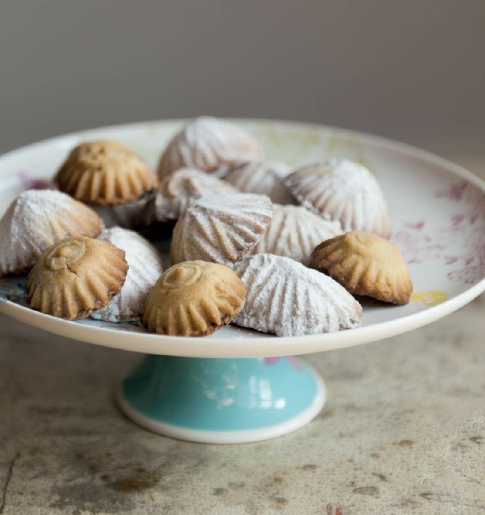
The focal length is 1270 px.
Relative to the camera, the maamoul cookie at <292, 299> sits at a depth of 0.549m.
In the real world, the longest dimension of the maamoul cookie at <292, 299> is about 0.058m.
